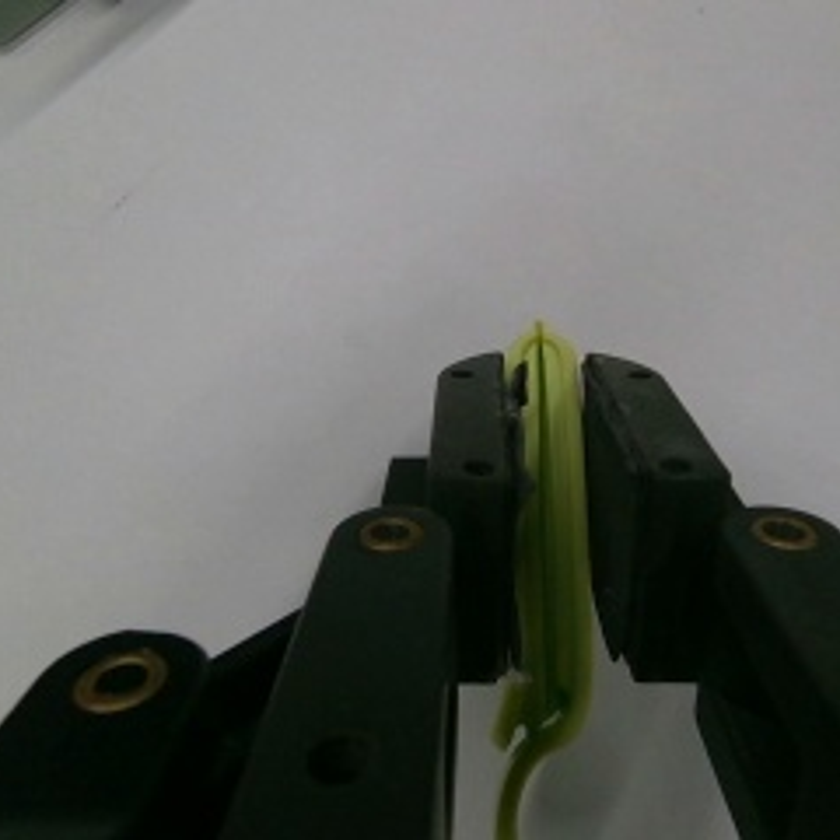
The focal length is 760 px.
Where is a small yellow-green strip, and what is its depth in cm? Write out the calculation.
Location: (547, 691)
Opposite edges: (540, 762), (556, 339)
Apparent size = √((556 − 540)² + (762 − 339)²) = 423 px
Physical size ≈ 5.5 cm
Distance from the camera = focal length × physical size ÷ apparent size = 760 × 5.5 ÷ 423 = 9.9 cm
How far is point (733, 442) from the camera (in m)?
0.125
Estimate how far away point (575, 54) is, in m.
0.165
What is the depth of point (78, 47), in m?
0.171
